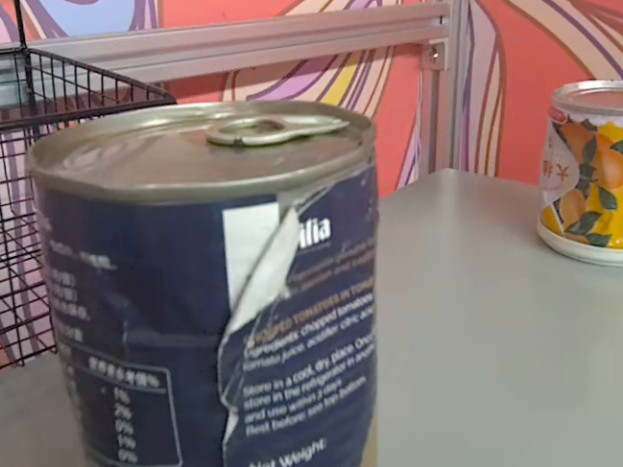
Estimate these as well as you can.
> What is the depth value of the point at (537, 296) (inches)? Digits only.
12.0
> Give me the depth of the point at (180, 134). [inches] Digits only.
5.6
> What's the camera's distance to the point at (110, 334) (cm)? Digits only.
12.0
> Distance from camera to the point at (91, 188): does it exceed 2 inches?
yes
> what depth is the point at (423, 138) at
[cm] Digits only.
67.3
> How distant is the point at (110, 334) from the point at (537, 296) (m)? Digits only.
0.233
